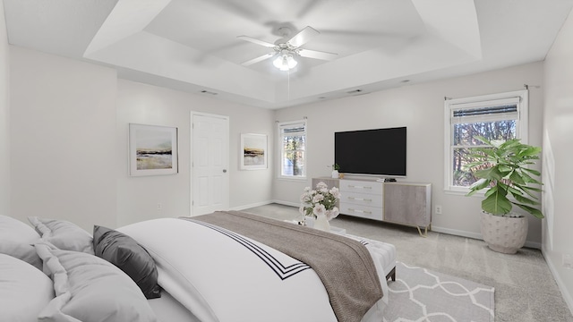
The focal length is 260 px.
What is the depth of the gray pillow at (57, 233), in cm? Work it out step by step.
Endpoints: (31, 224), (91, 235)
Real span ~ 31.6 cm
Span in pixels = sqrt((91 - 31)**2 + (235 - 224)**2) = 61 px
Distance = focal length * real span / span in pixels = 260 * 31.6 / 61 = 134.7 cm
